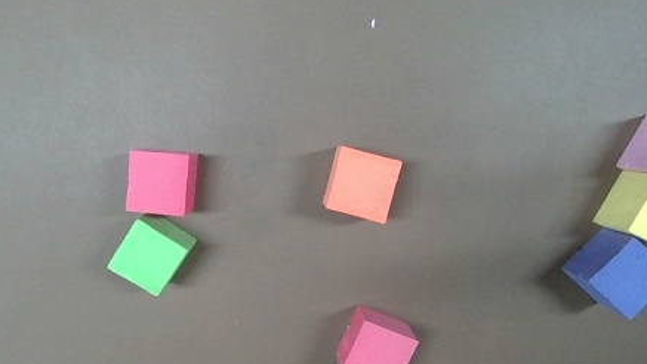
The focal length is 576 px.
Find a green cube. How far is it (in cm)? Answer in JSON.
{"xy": [150, 255], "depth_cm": 57.5}
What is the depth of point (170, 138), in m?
0.612
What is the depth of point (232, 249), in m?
0.630
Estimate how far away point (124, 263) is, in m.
0.578
